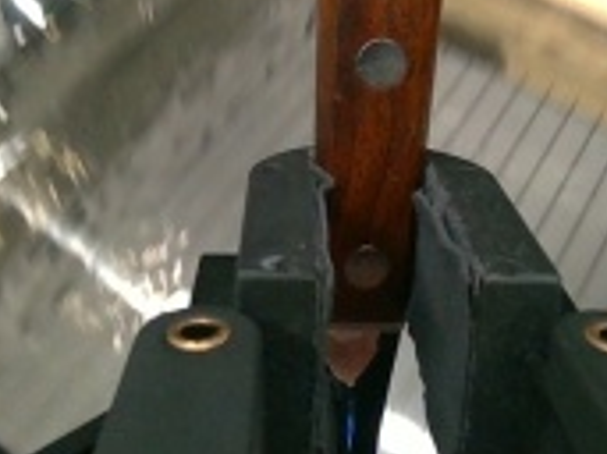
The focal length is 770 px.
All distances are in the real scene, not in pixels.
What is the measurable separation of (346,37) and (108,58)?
0.529 feet

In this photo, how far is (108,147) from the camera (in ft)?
0.82

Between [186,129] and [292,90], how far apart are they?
4.3cm

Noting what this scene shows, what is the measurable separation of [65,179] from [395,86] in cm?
17.8

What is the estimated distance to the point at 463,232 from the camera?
78mm

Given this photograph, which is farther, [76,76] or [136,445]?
[76,76]

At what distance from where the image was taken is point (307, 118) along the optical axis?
0.906ft

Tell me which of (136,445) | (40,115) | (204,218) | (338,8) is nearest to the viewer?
(136,445)

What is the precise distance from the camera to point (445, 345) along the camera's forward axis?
0.263 feet

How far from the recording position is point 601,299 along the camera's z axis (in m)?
0.25

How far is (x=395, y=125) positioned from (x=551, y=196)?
19.5 centimetres

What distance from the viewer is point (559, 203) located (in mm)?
264

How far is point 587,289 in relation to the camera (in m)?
0.25

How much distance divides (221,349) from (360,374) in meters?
0.04

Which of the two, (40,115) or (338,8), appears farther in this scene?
(40,115)

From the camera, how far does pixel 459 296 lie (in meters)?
0.07

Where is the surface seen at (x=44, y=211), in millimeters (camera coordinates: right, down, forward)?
(-81, -5, 239)

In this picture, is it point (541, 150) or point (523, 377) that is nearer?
point (523, 377)

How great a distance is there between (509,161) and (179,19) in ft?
0.41

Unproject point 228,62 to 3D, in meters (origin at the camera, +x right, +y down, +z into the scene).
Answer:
(-0.028, -0.061, 0.282)

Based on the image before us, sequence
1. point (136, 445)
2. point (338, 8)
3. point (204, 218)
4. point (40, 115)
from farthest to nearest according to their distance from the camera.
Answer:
point (204, 218) → point (40, 115) → point (338, 8) → point (136, 445)

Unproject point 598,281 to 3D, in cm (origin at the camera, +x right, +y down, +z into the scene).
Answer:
(9.4, 1.7, 25.0)

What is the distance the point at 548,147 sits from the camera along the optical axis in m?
0.28
